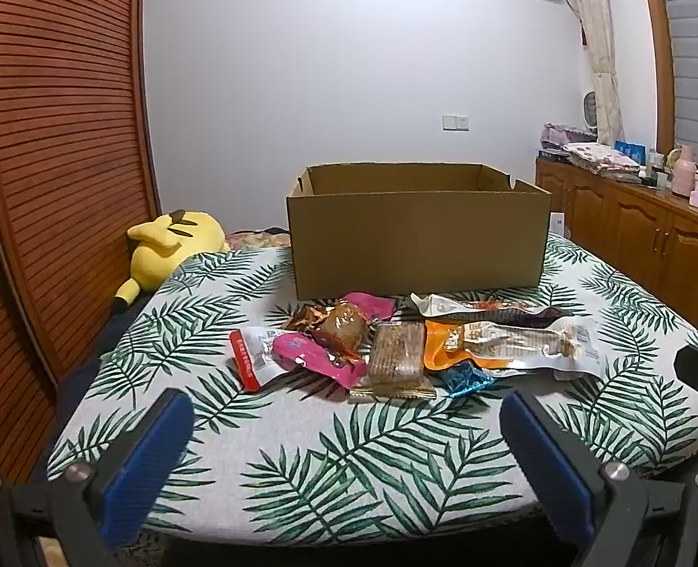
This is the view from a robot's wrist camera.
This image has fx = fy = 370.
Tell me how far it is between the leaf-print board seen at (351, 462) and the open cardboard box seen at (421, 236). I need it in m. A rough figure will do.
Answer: That's roughly 0.26 meters.
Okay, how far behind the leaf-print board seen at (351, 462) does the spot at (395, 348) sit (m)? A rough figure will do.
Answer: Around 0.08 meters, I think.
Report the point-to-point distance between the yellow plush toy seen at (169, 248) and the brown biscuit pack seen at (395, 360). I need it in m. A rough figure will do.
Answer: Somewhere around 0.88 meters.
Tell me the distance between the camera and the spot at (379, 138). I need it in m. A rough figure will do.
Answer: Roughly 2.08 meters.
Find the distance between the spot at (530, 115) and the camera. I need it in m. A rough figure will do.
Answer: It's about 2.03 meters away.
